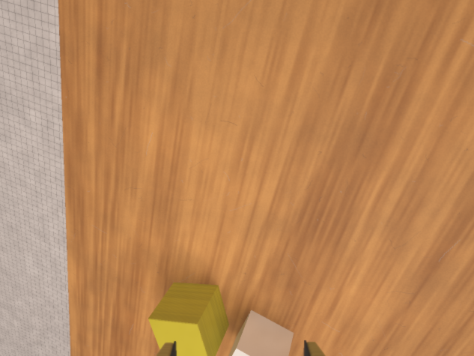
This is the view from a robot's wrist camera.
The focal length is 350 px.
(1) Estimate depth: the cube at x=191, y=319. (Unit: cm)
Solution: 25.7 cm
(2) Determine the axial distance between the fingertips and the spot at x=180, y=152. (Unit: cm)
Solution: 14.8 cm
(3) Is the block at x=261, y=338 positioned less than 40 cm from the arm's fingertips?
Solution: yes
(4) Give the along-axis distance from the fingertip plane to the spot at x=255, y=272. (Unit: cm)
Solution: 15.6 cm
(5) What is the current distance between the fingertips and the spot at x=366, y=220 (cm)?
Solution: 14.2 cm
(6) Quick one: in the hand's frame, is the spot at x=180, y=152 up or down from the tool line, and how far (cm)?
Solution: 4.7 cm up
